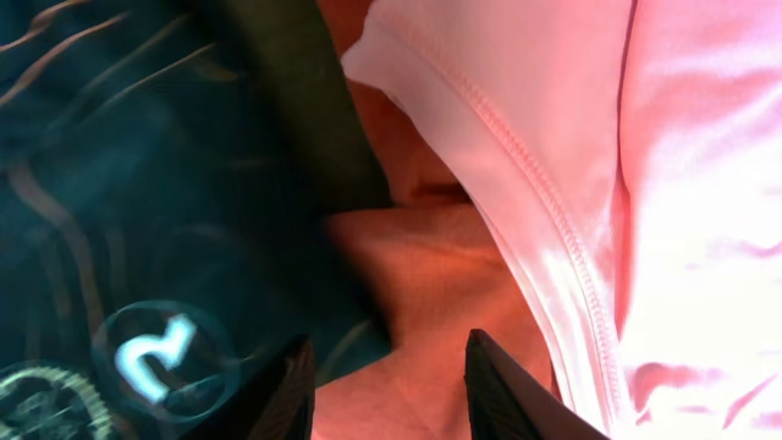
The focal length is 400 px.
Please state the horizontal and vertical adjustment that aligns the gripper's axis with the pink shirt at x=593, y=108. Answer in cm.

Right by 6cm; up by 5cm.

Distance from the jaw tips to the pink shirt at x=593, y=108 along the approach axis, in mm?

49mm.

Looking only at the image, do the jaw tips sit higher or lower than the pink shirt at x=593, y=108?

Lower.

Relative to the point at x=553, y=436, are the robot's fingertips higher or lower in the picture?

Higher.

